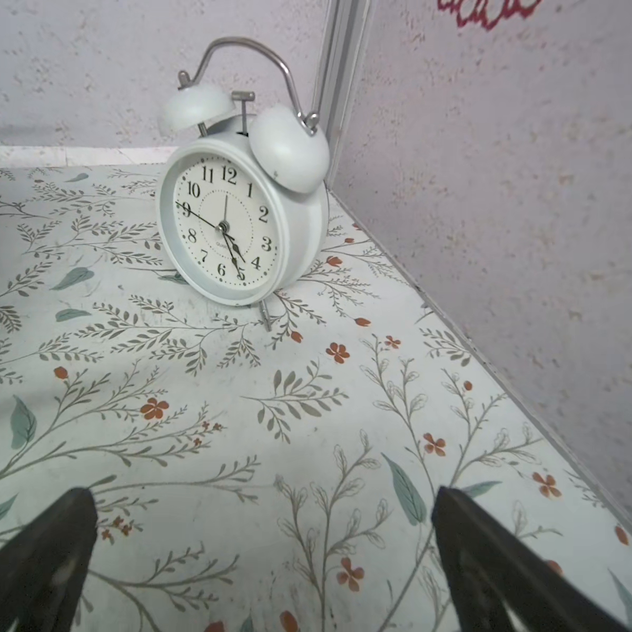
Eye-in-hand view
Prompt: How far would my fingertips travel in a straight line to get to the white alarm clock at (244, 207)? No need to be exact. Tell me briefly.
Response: 169 millimetres from the fingertips.

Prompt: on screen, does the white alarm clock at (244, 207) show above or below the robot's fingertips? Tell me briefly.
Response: The white alarm clock at (244, 207) appears above the robot's fingertips in the picture.

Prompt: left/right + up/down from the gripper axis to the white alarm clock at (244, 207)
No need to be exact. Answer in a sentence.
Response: Move the gripper 16 millimetres to the left and 42 millimetres up.

